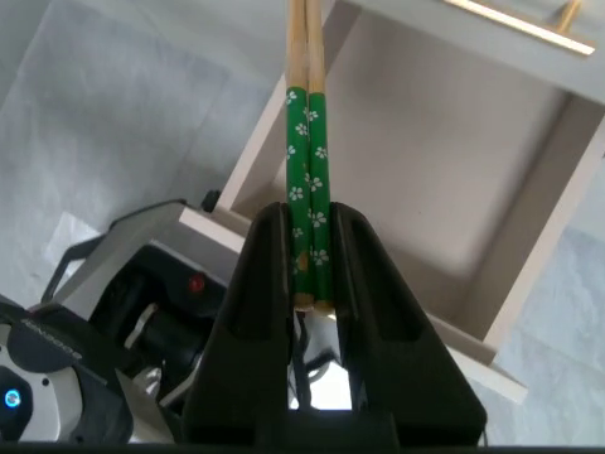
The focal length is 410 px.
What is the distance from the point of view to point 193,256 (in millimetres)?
766

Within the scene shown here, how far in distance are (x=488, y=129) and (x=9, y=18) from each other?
3.734 feet

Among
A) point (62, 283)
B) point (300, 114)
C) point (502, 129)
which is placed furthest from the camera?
point (62, 283)

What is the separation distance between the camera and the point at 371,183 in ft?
2.03

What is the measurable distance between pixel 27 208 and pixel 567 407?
142.9 cm

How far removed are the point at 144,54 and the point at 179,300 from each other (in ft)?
2.10

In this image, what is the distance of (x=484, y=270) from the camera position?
568 millimetres

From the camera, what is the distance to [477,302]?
54.1 centimetres

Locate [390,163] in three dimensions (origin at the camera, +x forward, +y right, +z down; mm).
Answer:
(612, 127, -93)

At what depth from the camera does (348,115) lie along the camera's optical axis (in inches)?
24.30

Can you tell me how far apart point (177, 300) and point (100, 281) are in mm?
156

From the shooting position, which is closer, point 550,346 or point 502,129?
point 502,129

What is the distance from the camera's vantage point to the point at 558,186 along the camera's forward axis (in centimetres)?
47.9

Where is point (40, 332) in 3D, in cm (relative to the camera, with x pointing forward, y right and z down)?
(35.9, -23.6, 9.5)

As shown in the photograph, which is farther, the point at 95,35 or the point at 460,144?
the point at 95,35

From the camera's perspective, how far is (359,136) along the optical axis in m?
0.62

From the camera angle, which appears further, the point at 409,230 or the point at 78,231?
the point at 78,231

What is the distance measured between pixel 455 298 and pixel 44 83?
1.14m

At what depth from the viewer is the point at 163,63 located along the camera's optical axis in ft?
3.32

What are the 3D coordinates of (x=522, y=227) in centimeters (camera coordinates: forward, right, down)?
(51.9, 26.8, 0.1)

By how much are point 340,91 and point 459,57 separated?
16.6cm

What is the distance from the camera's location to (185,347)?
78.1 cm

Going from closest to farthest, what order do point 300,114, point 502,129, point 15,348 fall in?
point 300,114, point 15,348, point 502,129
